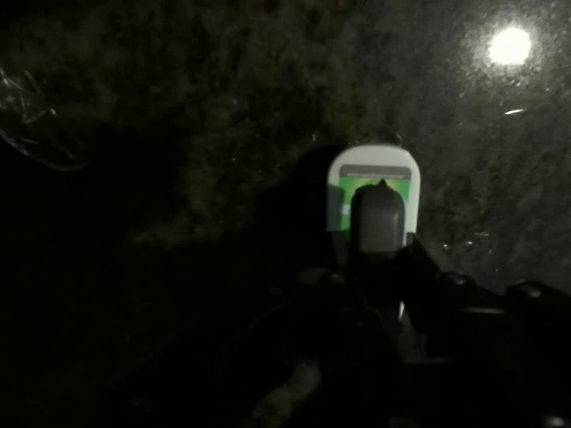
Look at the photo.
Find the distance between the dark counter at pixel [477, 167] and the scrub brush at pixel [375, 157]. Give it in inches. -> 2.6
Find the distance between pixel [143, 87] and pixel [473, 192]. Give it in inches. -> 6.5
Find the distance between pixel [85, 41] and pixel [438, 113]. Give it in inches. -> 6.4
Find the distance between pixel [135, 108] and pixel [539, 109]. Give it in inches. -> 7.4
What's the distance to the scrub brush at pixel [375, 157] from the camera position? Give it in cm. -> 17.6
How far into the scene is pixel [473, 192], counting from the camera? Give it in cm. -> 21.4
